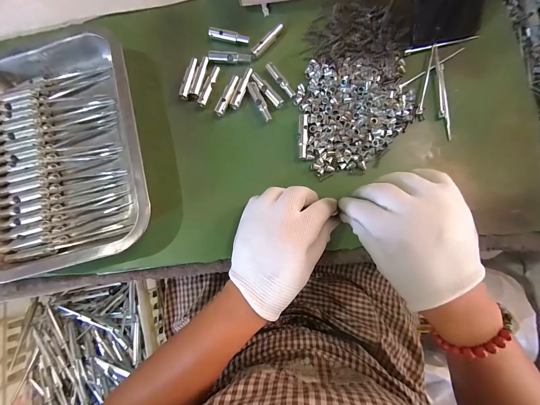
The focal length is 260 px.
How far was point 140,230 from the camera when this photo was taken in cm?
25.3

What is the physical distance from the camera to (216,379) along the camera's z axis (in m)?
0.248

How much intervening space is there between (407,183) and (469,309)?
0.108m

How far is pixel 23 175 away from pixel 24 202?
32 millimetres

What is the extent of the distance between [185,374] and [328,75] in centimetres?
34.9

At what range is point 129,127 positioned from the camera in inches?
10.54

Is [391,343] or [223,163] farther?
[391,343]

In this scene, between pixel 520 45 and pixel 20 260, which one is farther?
pixel 520 45

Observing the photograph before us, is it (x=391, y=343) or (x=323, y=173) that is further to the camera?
(x=391, y=343)

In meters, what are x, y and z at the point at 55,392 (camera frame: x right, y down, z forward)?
(-0.495, 0.440, 0.591)

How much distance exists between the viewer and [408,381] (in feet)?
1.220

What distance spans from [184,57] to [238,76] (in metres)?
0.076

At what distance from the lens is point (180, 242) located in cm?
28.3

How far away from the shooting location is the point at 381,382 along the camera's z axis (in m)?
0.316

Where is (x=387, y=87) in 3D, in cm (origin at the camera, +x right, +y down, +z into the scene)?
(13.4, -13.1, 29.2)

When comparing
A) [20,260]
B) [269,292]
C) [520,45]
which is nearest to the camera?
[269,292]

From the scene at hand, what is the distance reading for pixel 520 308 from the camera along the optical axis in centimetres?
51.4

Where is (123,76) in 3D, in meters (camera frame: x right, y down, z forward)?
(-0.158, -0.136, 0.277)

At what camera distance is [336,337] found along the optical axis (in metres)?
0.384

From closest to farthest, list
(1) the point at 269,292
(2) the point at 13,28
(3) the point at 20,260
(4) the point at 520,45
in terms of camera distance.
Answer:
(1) the point at 269,292 → (3) the point at 20,260 → (4) the point at 520,45 → (2) the point at 13,28

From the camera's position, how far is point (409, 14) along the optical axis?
1.003 ft

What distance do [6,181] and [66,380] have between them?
22.79 inches

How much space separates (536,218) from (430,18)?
25.4cm
